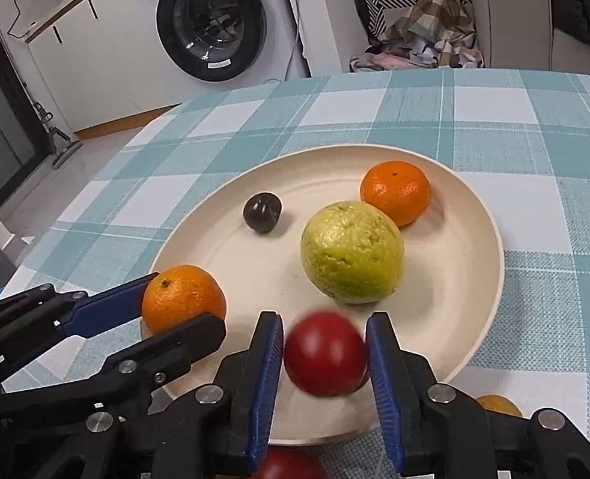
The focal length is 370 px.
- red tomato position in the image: (325, 353)
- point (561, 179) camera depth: 19.9 cm.
